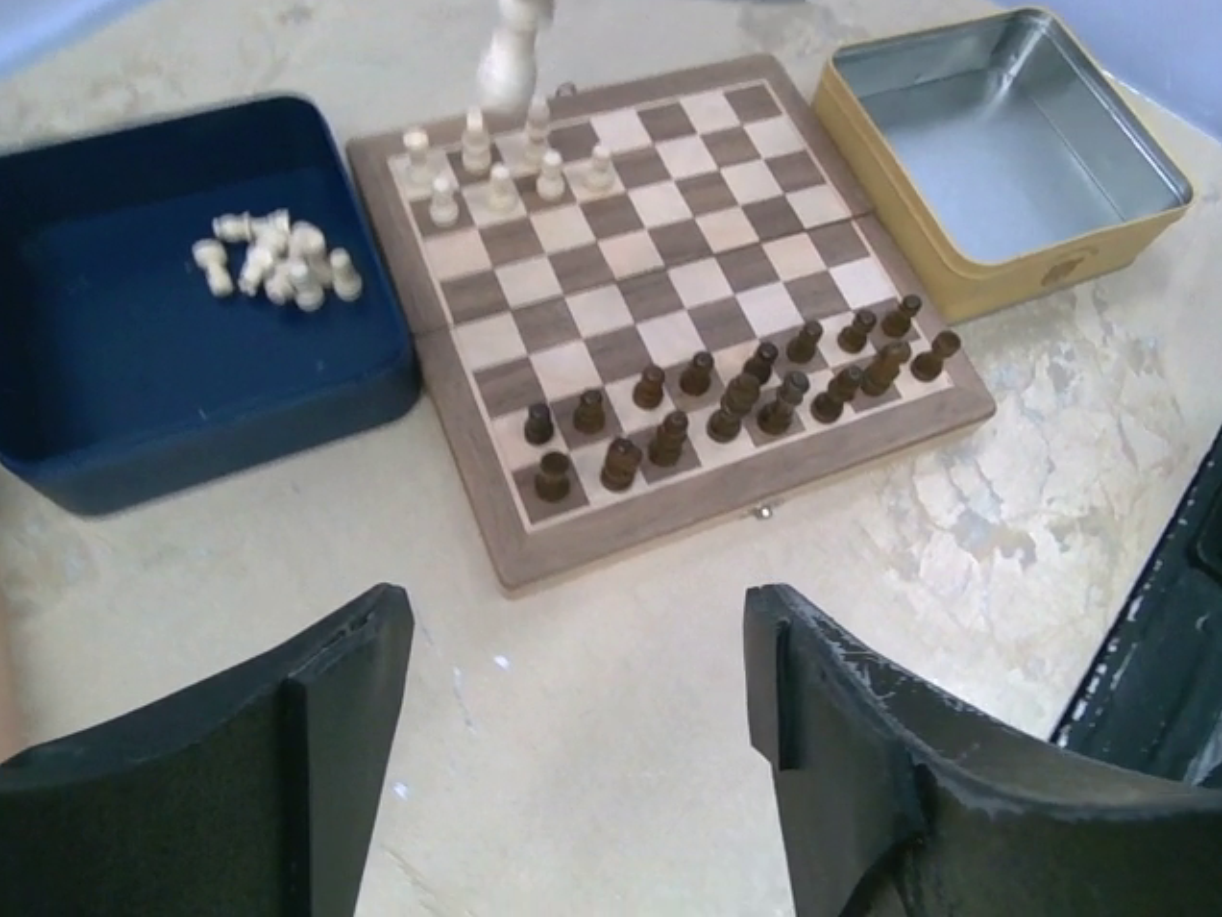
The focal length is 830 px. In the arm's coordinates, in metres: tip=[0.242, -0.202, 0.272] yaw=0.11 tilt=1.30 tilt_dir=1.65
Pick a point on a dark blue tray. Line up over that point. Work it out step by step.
Dark blue tray: pixel (158, 383)
Spot straight below the gripper: (557, 769)
Offset right in the image: about -0.216 m
Offset up in the image: about 0.186 m
Image right, in the arm's axes = (cos(yaw), sin(yaw)) = (cos(0.11), sin(0.11)) = (0.994, 0.110)
Image up, in the arm's axes = (-sin(yaw), cos(yaw)) = (-0.110, 0.994)
Move = offset right * image right + offset up * image up = -0.216 * (0.994, 0.110) + 0.186 * (-0.110, 0.994) = (-0.235, 0.161) m
New position = tip + move = (0.242, -0.202) + (-0.235, 0.161) = (0.007, -0.041) m
Distance to move = sqrt((-0.235)^2 + 0.161^2) = 0.285 m
Lined up before moving (within 0.02 m)? 0.285 >= 0.02, so no
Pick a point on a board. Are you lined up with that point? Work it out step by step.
Board: pixel (581, 287)
Spot straight below the gripper: (557, 769)
Offset right in the image: about 0.003 m
Offset up in the image: about 0.247 m
Image right, in the arm's axes = (cos(yaw), sin(yaw)) = (cos(0.11), sin(0.11)) = (0.994, 0.110)
Image up, in the arm's axes = (-sin(yaw), cos(yaw)) = (-0.110, 0.994)
Move = offset right * image right + offset up * image up = 0.003 * (0.994, 0.110) + 0.247 * (-0.110, 0.994) = (-0.024, 0.246) m
New position = tip + move = (0.242, -0.202) + (-0.024, 0.246) = (0.218, 0.044) m
Distance to move = sqrt((-0.024)^2 + 0.246^2) = 0.247 m
Lined up (within 0.02 m)? 0.247 >= 0.02, so no
